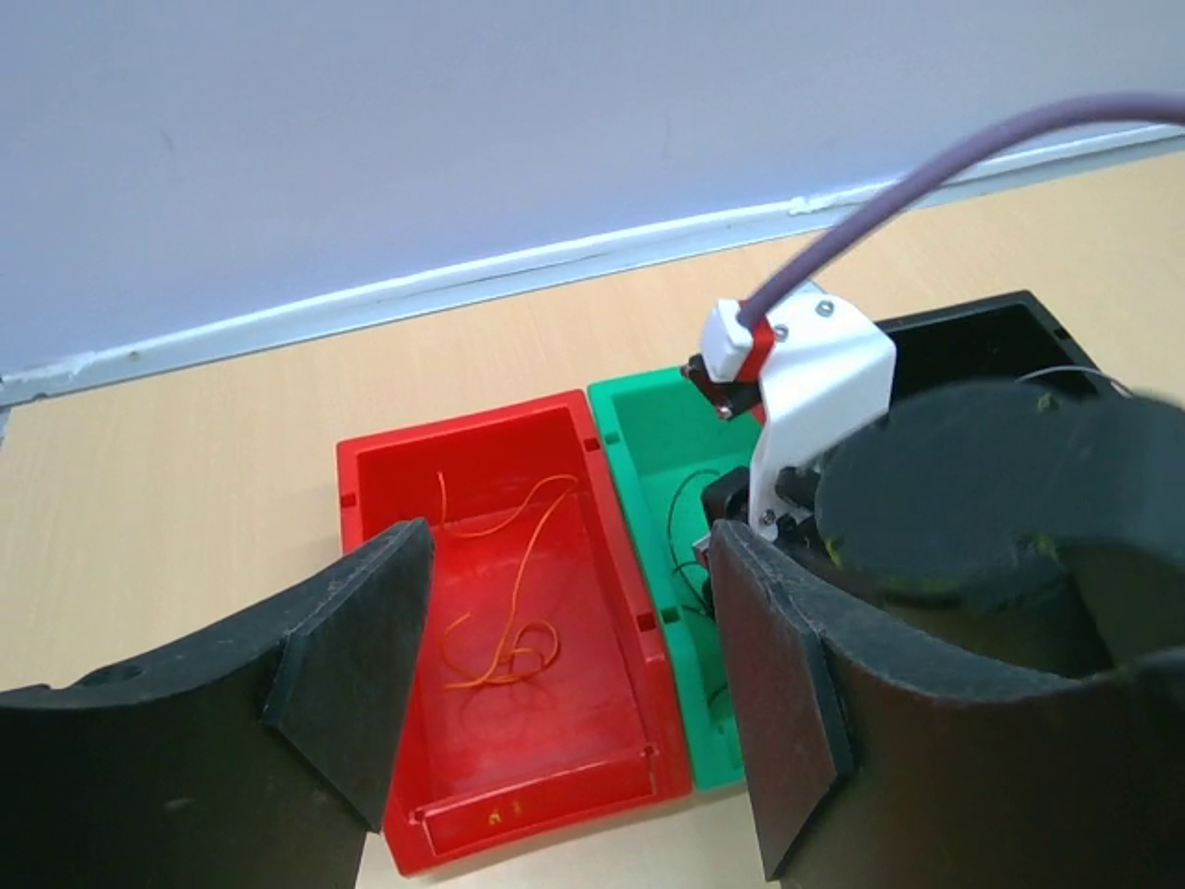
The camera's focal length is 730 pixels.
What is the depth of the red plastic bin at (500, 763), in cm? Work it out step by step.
Real size ≈ 17.8 cm
Edge pixels: (456, 419), (545, 830)
Apparent size = √((545 − 456)² + (830 − 419)²) = 421 px
Distance from the camera = focal length × real size ÷ apparent size = 730 × 17.8 ÷ 421 = 30.9 cm
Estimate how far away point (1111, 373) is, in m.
0.439
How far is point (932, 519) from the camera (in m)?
0.138
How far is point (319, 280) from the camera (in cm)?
50.4
